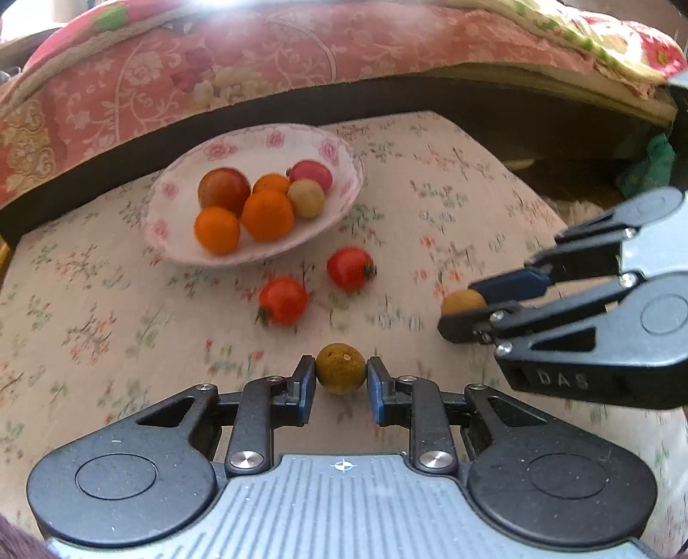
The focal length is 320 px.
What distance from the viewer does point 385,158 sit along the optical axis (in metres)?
0.299

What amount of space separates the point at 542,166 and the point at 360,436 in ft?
2.343

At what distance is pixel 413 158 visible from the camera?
11.75 inches

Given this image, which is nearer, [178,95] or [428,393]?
[428,393]

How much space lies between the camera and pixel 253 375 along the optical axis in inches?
6.85

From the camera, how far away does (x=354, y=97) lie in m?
0.324

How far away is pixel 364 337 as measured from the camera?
0.188m

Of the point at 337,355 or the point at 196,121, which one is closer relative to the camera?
the point at 337,355

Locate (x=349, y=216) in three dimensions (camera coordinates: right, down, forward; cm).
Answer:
(0.6, -5.8, 25.0)

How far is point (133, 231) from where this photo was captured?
0.248 m

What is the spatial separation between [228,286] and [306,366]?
4.14 inches

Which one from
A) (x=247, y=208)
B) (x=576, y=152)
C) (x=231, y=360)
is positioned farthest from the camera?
(x=576, y=152)

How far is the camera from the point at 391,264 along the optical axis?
22.0cm

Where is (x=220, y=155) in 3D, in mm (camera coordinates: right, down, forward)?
(-119, -131, 278)

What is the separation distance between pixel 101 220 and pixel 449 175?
0.355 metres

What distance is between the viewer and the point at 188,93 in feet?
0.853

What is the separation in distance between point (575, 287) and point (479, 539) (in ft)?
0.759

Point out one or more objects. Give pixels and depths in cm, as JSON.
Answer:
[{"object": "small brown-green round fruit", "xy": [340, 373], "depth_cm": 13.9}, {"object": "pink patterned quilt", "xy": [215, 77], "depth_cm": 26.0}, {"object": "white floral bowl", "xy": [344, 172], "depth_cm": 24.7}]
